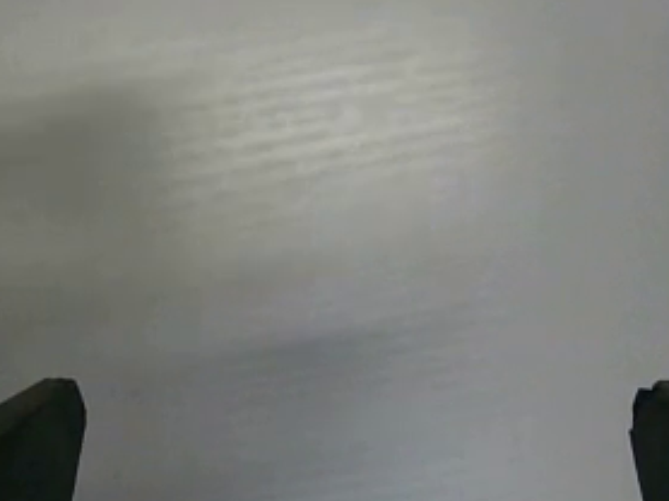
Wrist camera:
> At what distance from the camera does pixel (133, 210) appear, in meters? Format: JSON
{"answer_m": 0.221}
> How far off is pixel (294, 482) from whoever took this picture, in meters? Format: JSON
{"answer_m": 0.235}
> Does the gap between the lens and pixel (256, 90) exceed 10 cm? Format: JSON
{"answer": true}
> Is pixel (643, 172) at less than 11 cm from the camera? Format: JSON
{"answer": false}
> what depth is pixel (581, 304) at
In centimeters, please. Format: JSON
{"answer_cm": 25.0}
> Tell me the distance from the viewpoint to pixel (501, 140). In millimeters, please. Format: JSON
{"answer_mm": 242}
